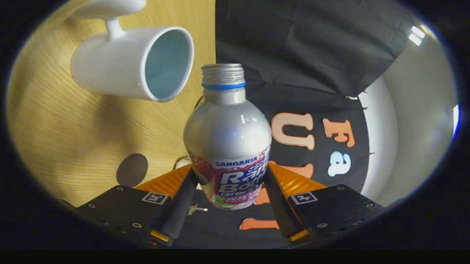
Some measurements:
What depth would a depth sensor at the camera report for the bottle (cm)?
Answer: 9.3cm
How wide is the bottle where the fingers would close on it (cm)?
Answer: 6.1cm
